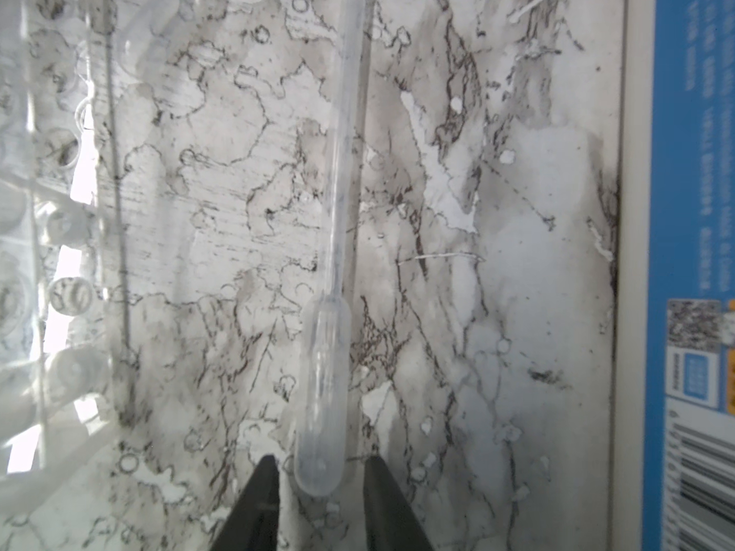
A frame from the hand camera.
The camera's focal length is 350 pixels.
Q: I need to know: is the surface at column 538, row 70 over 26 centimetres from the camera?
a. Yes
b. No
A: b
